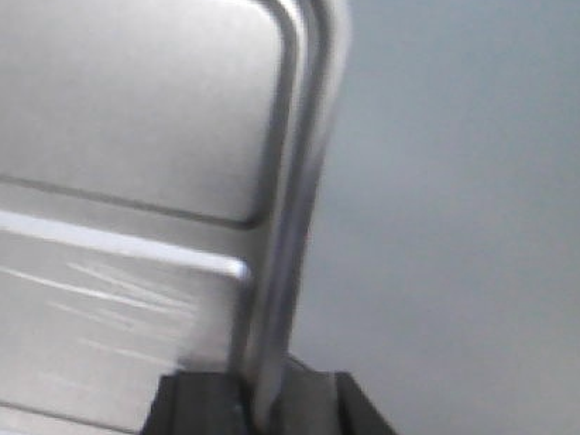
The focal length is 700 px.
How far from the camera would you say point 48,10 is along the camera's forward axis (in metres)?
0.108

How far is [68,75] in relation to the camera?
0.362 ft

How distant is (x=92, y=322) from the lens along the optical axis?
0.126m

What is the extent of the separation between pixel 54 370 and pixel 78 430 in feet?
0.048

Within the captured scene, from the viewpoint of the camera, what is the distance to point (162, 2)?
0.349 feet

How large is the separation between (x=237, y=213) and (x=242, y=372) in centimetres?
2.7

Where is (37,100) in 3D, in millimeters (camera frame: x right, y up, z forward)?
(-41, 19, 111)

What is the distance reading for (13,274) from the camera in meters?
0.124

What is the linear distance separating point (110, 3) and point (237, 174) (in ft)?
0.108

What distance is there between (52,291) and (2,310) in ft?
0.036

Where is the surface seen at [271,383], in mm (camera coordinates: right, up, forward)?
(-3, -26, 110)

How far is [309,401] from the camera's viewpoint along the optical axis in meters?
0.100

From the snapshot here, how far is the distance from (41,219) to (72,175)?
11mm

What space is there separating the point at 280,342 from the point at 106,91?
0.049 meters

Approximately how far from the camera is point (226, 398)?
0.102 m

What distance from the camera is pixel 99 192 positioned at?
11.6cm

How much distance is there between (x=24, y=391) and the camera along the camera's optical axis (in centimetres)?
13.4

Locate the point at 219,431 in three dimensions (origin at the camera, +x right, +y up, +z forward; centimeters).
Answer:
(-0.9, -2.9, 9.3)
